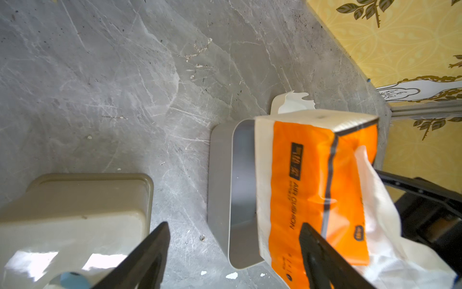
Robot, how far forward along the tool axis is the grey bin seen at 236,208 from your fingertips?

0.158 m.

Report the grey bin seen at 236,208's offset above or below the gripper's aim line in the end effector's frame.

0.159 m down.

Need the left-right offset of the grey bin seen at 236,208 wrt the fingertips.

0.009 m to the right.

